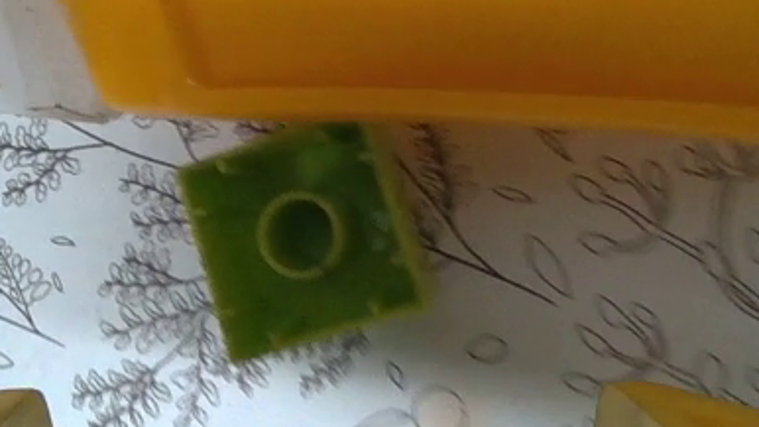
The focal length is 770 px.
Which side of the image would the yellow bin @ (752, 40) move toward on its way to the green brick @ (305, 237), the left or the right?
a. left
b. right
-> a
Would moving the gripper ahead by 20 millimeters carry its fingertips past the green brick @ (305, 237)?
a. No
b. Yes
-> a
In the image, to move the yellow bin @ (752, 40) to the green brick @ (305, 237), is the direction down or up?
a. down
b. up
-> a
